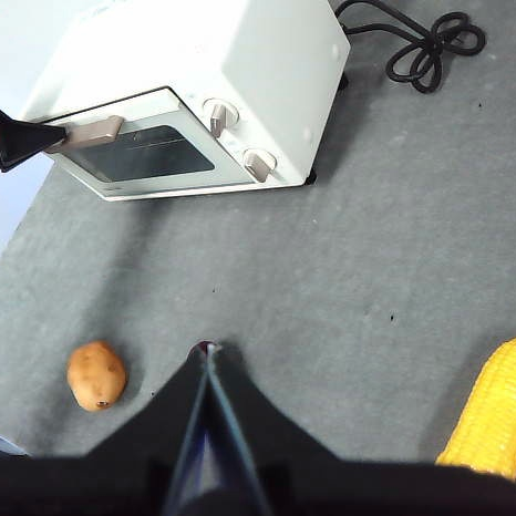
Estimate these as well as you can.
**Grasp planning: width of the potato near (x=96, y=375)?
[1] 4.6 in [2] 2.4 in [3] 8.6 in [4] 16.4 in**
2

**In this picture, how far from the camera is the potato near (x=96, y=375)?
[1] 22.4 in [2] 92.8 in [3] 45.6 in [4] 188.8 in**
1

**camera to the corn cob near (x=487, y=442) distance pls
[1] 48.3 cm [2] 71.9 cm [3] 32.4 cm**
3

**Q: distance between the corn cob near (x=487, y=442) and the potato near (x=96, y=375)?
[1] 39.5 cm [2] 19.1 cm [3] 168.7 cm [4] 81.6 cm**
1

